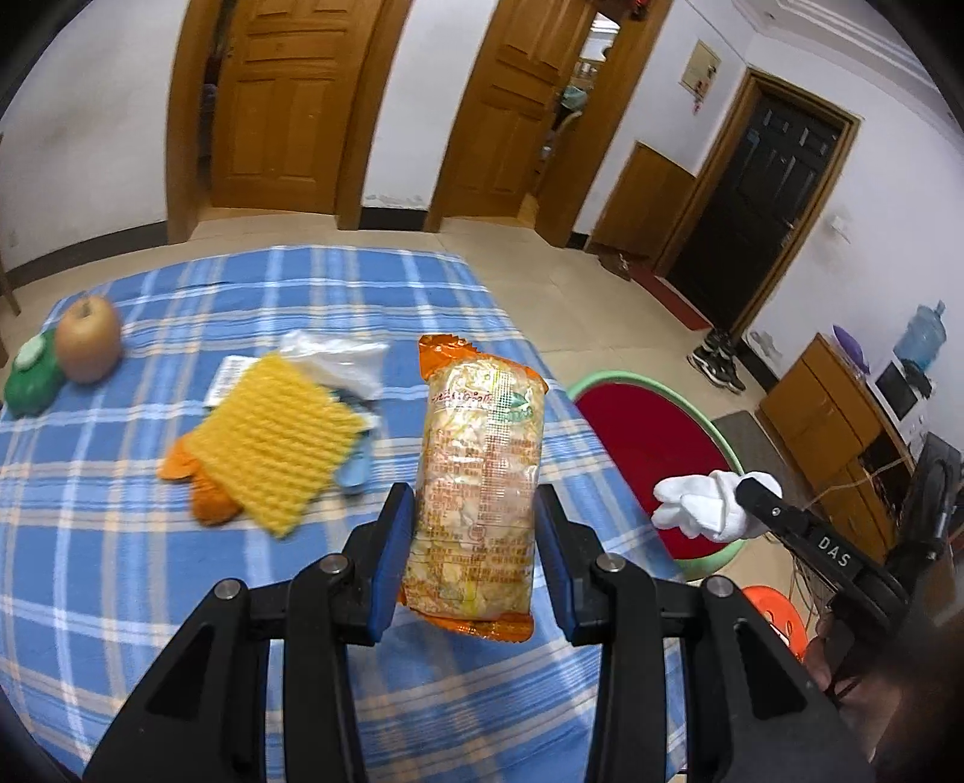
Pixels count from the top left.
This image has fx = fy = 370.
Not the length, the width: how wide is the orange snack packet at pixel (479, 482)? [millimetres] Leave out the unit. 37
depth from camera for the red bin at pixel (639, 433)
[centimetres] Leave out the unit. 45.0
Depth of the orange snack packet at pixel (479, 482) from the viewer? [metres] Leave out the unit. 0.110
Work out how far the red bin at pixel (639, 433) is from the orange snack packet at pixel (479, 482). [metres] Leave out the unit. 0.400
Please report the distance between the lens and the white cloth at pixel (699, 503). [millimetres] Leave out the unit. 188
